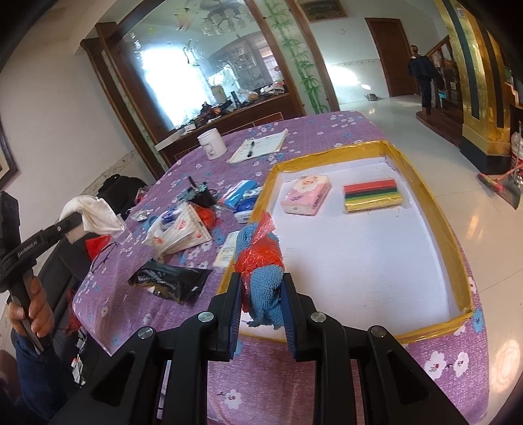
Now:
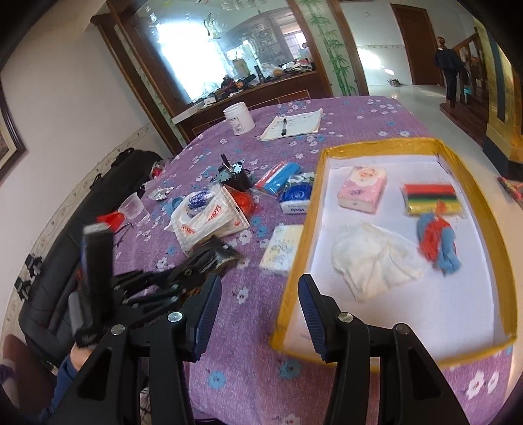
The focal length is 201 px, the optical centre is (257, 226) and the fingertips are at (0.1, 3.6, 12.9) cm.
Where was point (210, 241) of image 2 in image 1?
[178, 251]
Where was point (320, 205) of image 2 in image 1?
[266, 212]
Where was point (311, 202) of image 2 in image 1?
[254, 210]
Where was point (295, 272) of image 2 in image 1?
[230, 266]
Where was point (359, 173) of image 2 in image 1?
[302, 181]
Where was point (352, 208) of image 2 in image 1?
[294, 212]
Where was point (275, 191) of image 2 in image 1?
[233, 205]
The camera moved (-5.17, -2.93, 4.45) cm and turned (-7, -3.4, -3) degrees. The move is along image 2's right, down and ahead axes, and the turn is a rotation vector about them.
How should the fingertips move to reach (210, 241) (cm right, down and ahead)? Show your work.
Match in image 1: (178, 251)
Lens distortion: too large to triangulate
Depth by eye ~ 29.4 cm
Right of the camera ~ -7.1 cm
Down from the camera ~ 2.2 cm
Offset = (right, down, depth) - fingertips = (-7.1, 2.2, 29.4) - (0.1, 3.6, 12.9) = (-7.2, -1.4, 16.5) cm
Between the fingers? no
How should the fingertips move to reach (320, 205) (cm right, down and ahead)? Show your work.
Match in image 1: (266, 212)
Lens distortion: too large to triangulate
Depth by eye ~ 27.0 cm
Right of the camera ~ 8.8 cm
Down from the camera ~ -2.9 cm
Offset = (right, down, depth) - fingertips = (8.8, -2.9, 27.0) - (0.1, 3.6, 12.9) = (8.7, -6.5, 14.1) cm
Between the fingers? no
